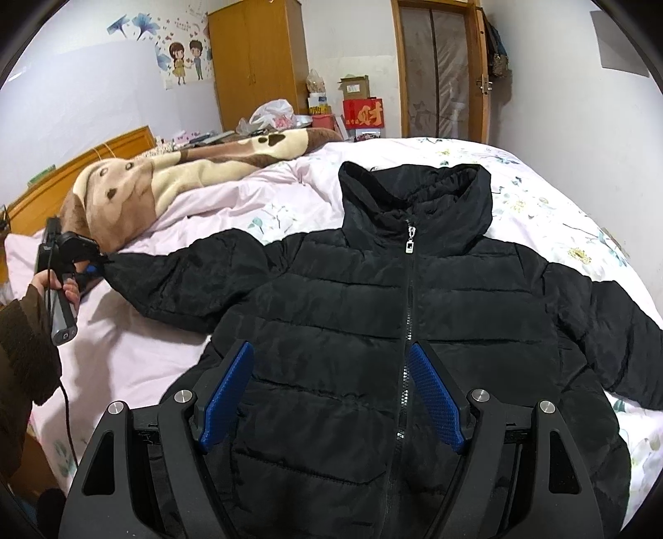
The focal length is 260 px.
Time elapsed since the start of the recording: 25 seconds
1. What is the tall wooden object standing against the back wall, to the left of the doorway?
It is a wooden cupboard.
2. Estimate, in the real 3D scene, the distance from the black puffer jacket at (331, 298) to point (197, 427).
Roughly 25.4 cm
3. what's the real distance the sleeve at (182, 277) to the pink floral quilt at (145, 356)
Roughly 14.2 cm
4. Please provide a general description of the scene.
The photo shows a bedroom in which a dark garment is spread out on a bed with pale, patterned bedding. A brown and cream blanket lies towards the back of the bed, and a hand at the left holds a black device near the end of one sleeve. A wooden cupboard, some stacked boxes and a doorway are visible in the background.
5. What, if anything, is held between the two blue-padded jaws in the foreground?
The two blue-padded jaws are open and hold nothing between them.
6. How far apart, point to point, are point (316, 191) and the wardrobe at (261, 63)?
Roughly 205.8 cm
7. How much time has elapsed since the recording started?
25 seconds have elapsed since the recording started.
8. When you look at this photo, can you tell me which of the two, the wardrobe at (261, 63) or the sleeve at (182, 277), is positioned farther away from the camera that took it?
The wardrobe
